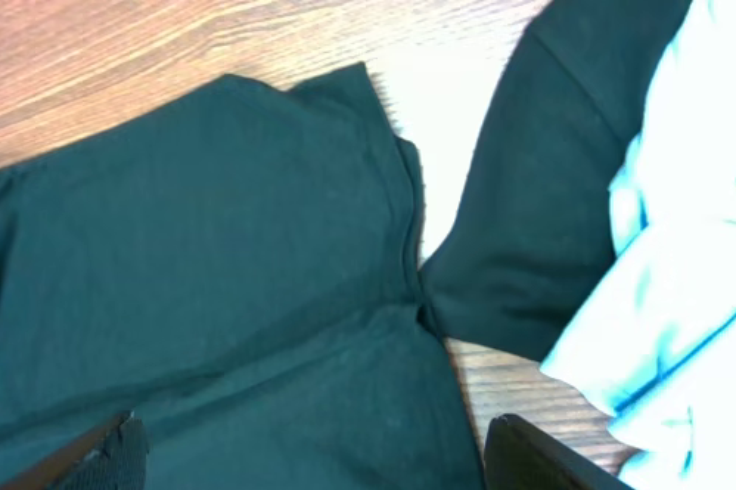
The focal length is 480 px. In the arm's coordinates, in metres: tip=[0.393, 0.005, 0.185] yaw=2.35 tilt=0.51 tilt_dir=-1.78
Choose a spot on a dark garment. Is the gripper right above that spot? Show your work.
Dark garment: at (519, 263)
Going straight down, the gripper lands at: (413, 321)
Gap right in the image ≈ 0.056 m
Gap up in the image ≈ 0.034 m
Image right, in the arm's axes = (cos(yaw), sin(yaw)) = (cos(2.35), sin(2.35)) = (-0.703, 0.711)
Image up, in the arm's axes = (-sin(yaw), cos(yaw)) = (-0.711, -0.703)
Move = gap right * image right + gap up * image up = 0.056 * (-0.703, 0.711) + 0.034 * (-0.711, -0.703) = (-0.064, 0.016) m
New position = tip + move = (0.393, 0.005) + (-0.064, 0.016) = (0.329, 0.021) m
Length of the move = sqrt((-0.064)^2 + 0.016^2) = 0.066 m
Lined up (within 0.02 m)? 0.066 >= 0.02, so no
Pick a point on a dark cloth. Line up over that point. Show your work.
Dark cloth: at (162, 275)
Going straight down, the gripper lands at: (413, 321)
Gap right in the image ≈ -0.173 m
Gap up in the image ≈ 0.025 m
Image right, in the arm's axes = (cos(yaw), sin(yaw)) = (cos(2.35), sin(2.35)) = (-0.703, 0.711)
Image up, in the arm's axes = (-sin(yaw), cos(yaw)) = (-0.711, -0.703)
Move = gap right * image right + gap up * image up = -0.173 * (-0.703, 0.711) + 0.025 * (-0.711, -0.703) = (0.104, -0.141) m
New position = tip + move = (0.393, 0.005) + (0.104, -0.141) = (0.497, -0.136) m
Length of the move = sqrt(0.104^2 + (-0.141)^2) = 0.175 m
Lined up to begin with (within 0.02 m)? 0.175 >= 0.02, so no
